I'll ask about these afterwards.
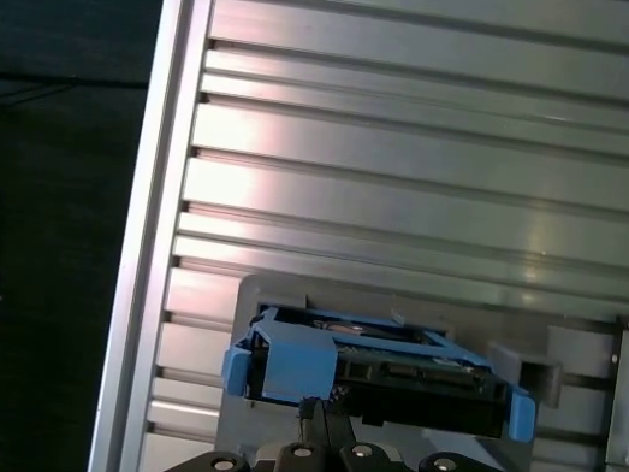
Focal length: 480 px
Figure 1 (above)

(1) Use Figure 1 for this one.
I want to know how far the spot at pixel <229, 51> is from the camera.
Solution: 34.2 cm
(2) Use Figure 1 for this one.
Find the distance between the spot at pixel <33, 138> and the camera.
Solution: 114.9 cm
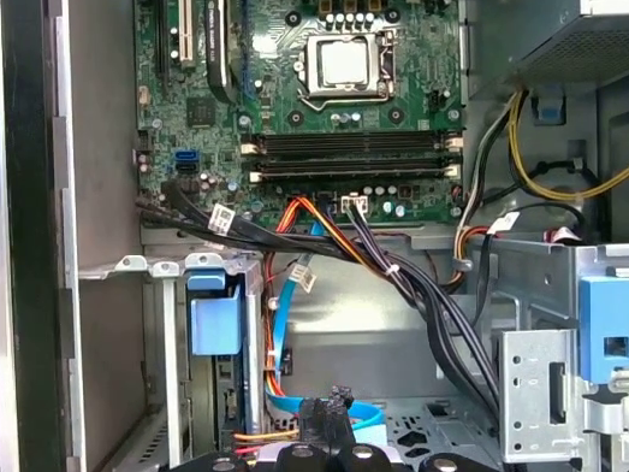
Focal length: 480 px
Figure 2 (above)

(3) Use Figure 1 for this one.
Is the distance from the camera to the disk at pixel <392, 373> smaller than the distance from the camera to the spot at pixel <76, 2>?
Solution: yep
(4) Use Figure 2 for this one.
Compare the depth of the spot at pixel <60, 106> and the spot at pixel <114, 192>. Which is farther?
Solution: the spot at pixel <114, 192>
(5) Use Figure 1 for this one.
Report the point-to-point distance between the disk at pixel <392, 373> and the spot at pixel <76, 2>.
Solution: 135.2 cm
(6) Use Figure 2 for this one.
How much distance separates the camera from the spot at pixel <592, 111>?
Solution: 37.3 cm
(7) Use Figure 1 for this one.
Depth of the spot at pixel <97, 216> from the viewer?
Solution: 114.4 cm
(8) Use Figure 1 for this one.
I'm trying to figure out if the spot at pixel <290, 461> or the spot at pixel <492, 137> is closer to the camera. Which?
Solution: the spot at pixel <290, 461>
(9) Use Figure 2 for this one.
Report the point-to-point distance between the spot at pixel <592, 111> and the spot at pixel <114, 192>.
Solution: 35.9 cm
